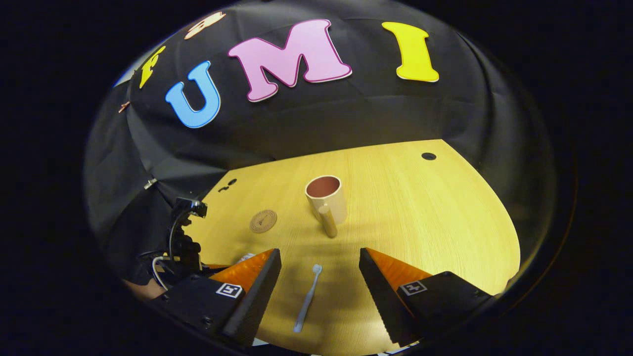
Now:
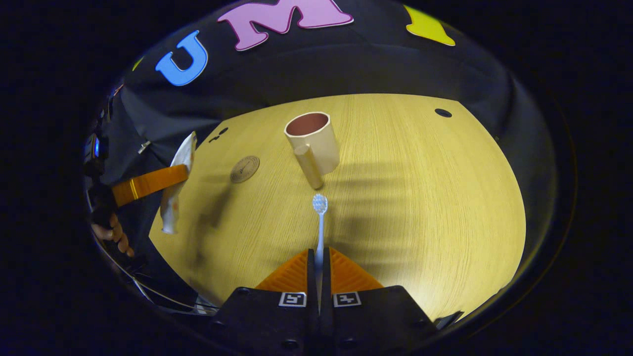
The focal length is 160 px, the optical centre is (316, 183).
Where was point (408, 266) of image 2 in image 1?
hidden
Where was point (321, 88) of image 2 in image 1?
[323, 145]
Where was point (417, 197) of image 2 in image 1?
[412, 235]
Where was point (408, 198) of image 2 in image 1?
[405, 237]
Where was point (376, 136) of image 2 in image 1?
[375, 189]
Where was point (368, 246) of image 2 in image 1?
hidden
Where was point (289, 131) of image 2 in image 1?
[309, 193]
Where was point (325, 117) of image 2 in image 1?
[337, 181]
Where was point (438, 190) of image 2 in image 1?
[429, 227]
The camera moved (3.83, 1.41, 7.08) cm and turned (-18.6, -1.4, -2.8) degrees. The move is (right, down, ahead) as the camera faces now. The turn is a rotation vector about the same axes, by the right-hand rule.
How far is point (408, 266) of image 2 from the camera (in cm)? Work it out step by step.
Same point in image 1: hidden, so can't triangulate
Depth ≈ 16.0 cm
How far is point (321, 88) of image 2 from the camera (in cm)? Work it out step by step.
Same point in image 1: (323, 145)
Lens distortion: too large to triangulate
Depth ≈ 46.4 cm
